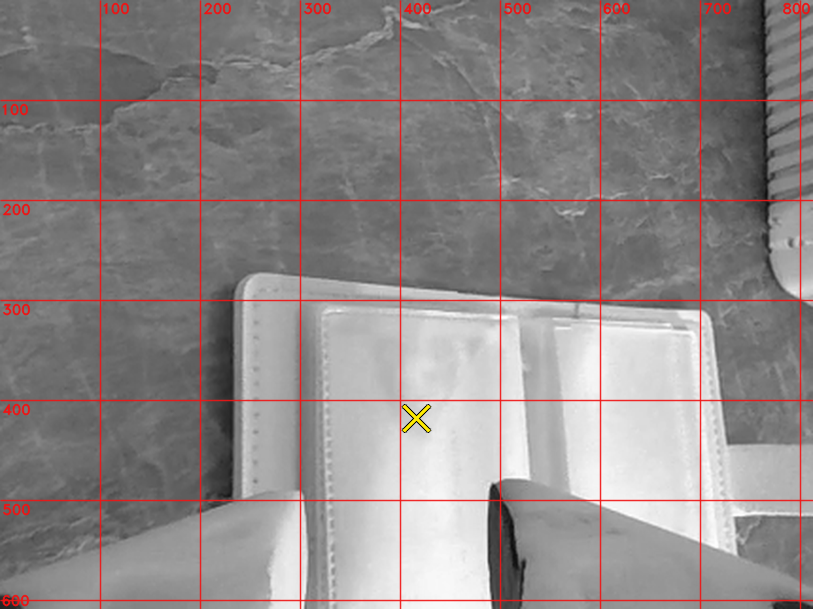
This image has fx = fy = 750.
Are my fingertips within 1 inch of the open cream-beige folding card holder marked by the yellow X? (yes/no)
No
